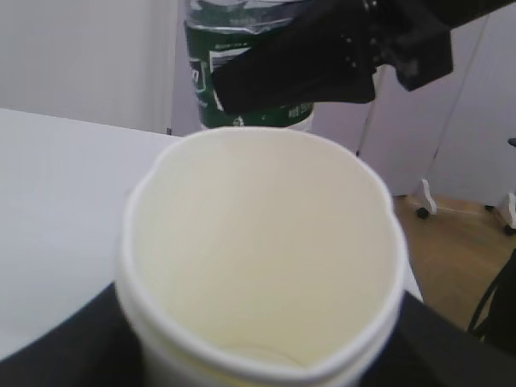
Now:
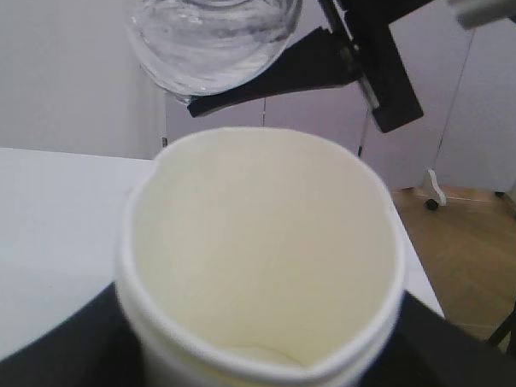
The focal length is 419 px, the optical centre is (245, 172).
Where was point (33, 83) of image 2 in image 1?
[55, 59]
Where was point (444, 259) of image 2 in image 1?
[431, 264]
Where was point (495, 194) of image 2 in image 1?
[484, 207]
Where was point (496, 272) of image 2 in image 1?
[480, 280]
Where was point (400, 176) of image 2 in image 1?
[395, 183]
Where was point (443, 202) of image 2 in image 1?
[434, 212]
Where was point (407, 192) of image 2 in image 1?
[401, 199]
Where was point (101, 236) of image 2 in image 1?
[118, 190]
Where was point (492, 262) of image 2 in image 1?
[476, 271]
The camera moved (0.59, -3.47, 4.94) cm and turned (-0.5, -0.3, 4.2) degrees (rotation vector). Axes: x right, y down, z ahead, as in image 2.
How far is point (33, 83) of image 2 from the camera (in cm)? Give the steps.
Same point in image 1: (55, 59)
Lens distortion: small
Without the rotation = (55, 59) rotated by (0.5, 0.3, -4.2) degrees = (49, 70)
Shift in x = 49 - 33 = 16 px
Pixels from centre = 49 - 245 = -196 px
Depth = (focal length * move right - pixels from centre * move ahead) / shift = (419 * 0.59 - (-196) * 4.94) / 16 = (247.21 - (-968.24)) / 16 = 1215.45 / 16 = 76.0 cm
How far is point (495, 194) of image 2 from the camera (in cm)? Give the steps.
Same point in image 1: (484, 207)
Lens distortion: small
Without the rotation = (484, 207) rotated by (0.5, 0.3, -4.2) degrees = (489, 186)
Shift in y = 186 - 194 = -8 px, too small to triangulate
Estimated depth ≈ 195.9 cm
